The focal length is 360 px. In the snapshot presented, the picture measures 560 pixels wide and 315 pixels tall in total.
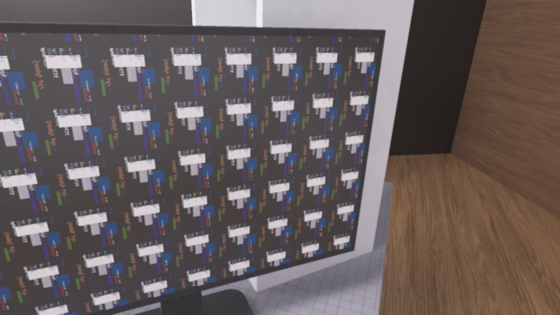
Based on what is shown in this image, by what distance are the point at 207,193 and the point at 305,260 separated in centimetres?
20.6

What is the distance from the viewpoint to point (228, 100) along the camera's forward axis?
1.349 ft

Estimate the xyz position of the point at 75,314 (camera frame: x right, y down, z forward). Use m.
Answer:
(-0.243, 0.187, 0.431)

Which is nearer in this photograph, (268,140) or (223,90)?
(223,90)

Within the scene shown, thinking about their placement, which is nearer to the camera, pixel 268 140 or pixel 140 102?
pixel 140 102

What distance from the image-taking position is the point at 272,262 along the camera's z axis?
20.82 inches

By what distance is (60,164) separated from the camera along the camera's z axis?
36.4 cm

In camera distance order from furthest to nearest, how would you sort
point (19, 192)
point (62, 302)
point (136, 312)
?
point (136, 312)
point (62, 302)
point (19, 192)

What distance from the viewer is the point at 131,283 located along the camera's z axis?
0.447 metres

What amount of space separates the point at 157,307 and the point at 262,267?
0.688 feet

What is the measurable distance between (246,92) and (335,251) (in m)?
0.304

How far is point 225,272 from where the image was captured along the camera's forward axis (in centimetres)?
50.0

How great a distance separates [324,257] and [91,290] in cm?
32.5

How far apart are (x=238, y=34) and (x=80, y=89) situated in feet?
0.549

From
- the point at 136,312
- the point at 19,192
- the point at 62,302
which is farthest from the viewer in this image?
the point at 136,312

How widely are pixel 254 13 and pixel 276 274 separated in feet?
1.737

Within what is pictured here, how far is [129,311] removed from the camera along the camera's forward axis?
58.5 centimetres

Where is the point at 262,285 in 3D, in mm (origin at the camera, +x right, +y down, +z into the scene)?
(-31, 227, 638)

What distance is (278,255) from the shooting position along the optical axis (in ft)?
1.735

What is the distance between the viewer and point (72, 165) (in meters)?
0.369

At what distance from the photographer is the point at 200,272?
483mm

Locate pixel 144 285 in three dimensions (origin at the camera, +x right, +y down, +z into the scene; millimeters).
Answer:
(-171, 162, 455)
